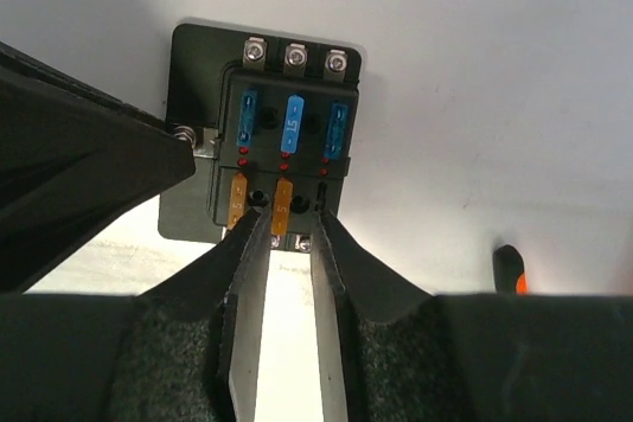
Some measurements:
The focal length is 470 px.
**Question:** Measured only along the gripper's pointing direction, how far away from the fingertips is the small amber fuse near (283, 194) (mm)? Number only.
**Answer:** 17

